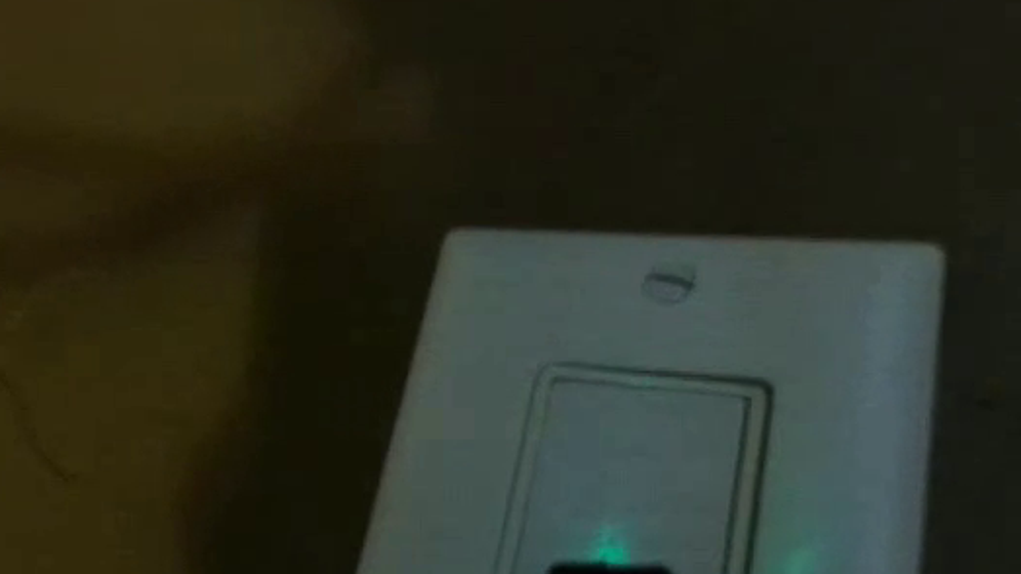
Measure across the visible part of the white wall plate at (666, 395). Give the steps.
Actual size: about 7.4 cm
Edge pixels: (380, 485), (922, 504)
Size in the image = sqrt((922 - 380)^2 + (504 - 485)^2) = 542 px
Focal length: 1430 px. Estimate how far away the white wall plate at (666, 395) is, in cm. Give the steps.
Depth = focal length * actual size / size in the image = 1430 * 7.4 / 542 = 19.5 cm
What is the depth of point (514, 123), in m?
0.24
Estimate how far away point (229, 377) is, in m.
0.23
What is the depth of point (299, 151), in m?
0.25
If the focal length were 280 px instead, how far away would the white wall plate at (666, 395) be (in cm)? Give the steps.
Depth = focal length * actual size / size in the image = 280 * 7.4 / 542 = 3.8 cm
